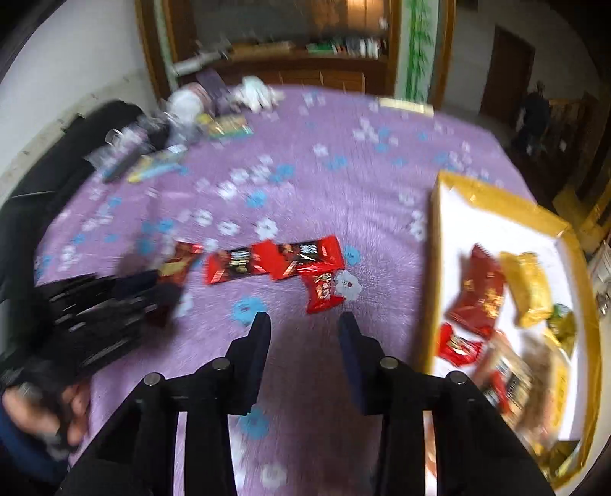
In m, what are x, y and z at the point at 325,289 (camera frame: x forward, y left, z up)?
(0.179, -0.016, -0.024)

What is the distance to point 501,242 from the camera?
0.201 m

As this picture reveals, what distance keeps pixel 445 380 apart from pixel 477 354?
0.351 feet

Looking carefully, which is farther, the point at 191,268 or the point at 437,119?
the point at 437,119

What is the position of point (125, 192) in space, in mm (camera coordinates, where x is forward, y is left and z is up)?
(295, 296, 106)

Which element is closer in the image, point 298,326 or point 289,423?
point 289,423

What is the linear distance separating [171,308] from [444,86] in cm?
130.4

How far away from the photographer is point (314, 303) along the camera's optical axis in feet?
0.582

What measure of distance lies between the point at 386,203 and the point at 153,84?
1771mm

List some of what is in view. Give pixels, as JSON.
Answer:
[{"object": "gold box", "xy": [434, 267]}]

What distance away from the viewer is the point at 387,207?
244mm

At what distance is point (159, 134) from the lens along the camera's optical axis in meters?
0.340

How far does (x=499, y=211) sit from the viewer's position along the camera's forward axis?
0.214 meters

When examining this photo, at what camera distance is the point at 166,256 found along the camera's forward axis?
21.4 cm

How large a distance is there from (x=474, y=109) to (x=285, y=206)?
4.808 m

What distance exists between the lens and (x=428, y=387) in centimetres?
6.7

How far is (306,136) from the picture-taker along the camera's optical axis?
348 mm

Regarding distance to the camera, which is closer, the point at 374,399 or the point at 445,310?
the point at 374,399
